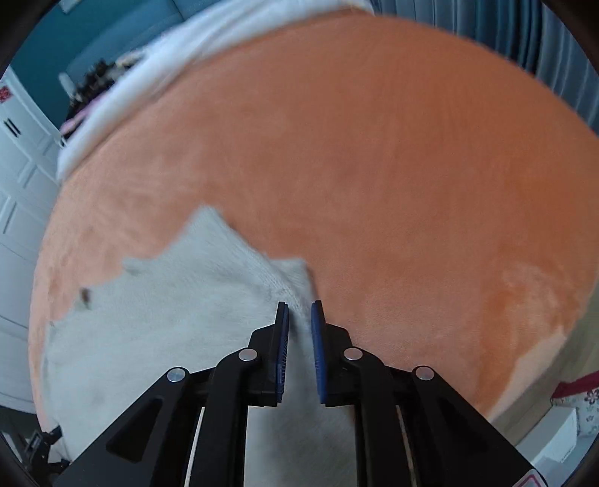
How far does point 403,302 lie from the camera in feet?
0.448

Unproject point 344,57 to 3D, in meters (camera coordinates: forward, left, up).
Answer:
(0.340, -0.087, 0.366)

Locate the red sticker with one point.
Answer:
(3, 93)

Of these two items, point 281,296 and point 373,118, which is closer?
point 281,296

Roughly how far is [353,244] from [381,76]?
0.970ft

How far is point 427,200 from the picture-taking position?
0.538 ft

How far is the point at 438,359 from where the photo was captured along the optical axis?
0.113 metres

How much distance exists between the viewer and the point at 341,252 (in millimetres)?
163

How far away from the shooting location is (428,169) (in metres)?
0.177

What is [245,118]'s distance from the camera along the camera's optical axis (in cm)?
28.9

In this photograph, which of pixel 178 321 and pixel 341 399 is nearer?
pixel 341 399

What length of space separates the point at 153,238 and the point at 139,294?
0.074m

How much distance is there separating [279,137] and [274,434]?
27.4 cm

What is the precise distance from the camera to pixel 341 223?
0.174 m

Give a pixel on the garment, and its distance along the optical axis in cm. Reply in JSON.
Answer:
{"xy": [178, 319], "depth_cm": 15.5}

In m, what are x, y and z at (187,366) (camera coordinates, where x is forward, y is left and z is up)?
(0.134, 0.079, -0.086)

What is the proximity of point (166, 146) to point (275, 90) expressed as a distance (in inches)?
8.07

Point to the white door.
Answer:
(20, 180)

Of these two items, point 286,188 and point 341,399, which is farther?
point 286,188

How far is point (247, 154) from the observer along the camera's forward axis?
243 millimetres
